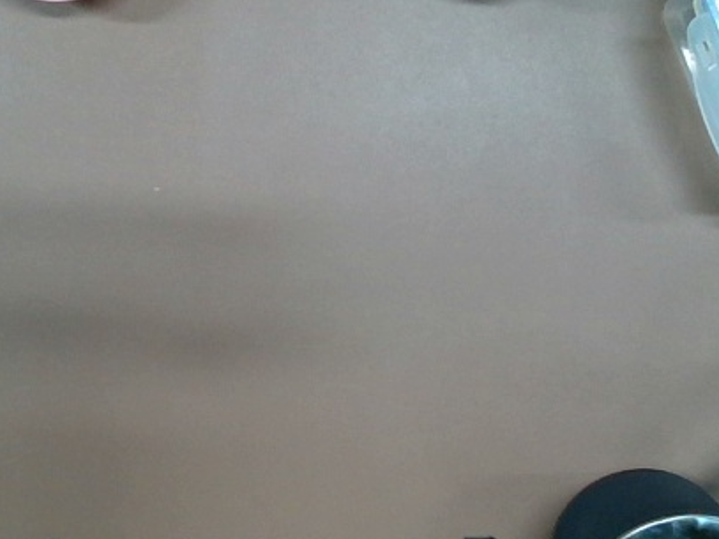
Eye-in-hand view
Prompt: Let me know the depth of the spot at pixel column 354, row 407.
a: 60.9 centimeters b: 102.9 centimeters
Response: a

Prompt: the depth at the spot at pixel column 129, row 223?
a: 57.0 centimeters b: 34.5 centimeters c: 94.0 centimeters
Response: a

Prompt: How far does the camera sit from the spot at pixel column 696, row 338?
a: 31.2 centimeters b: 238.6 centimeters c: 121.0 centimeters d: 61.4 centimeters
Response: d

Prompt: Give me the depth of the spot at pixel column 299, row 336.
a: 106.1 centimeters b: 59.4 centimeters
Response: b

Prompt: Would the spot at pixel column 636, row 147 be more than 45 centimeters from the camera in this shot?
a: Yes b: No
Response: a

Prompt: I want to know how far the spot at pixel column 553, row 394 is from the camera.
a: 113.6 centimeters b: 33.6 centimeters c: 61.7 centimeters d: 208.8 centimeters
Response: c

